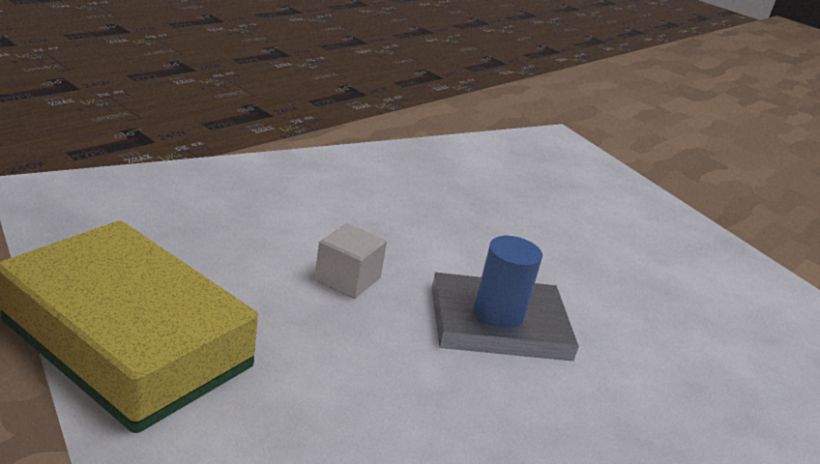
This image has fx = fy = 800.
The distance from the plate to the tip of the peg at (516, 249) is 0.042 m.
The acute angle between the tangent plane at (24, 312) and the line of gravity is 0°.
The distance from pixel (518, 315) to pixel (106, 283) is 0.213 m.
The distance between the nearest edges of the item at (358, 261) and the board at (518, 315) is 0.031 m.
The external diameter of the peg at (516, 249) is 0.029 m.
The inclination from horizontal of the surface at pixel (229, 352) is 90°.
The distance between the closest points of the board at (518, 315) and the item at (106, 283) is 0.100 m.
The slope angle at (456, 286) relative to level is 0°.
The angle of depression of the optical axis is 30°.
